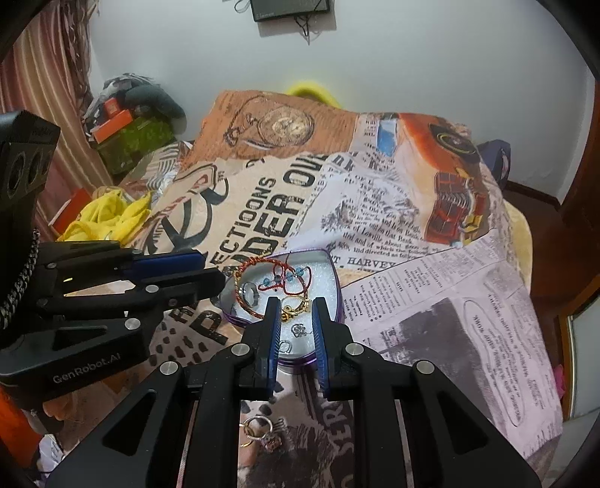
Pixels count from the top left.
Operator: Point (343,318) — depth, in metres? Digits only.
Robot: 0.178
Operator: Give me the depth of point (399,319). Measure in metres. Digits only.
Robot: 0.172
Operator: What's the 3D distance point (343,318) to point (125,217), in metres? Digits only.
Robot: 0.572
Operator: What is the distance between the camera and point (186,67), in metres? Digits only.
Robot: 1.047
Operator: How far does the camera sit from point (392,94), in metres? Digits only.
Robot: 0.974
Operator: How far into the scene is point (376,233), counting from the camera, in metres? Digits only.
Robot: 0.242
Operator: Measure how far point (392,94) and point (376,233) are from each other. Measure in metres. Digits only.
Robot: 1.193
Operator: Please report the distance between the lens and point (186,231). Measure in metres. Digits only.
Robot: 0.264
